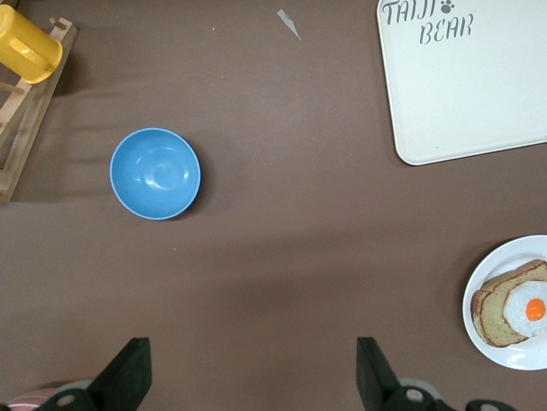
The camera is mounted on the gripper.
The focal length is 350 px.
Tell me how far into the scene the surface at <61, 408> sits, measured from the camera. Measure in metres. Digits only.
0.099
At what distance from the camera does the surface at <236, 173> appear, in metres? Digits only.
0.560
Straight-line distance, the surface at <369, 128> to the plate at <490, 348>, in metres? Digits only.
0.401
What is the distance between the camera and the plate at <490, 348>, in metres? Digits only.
0.545
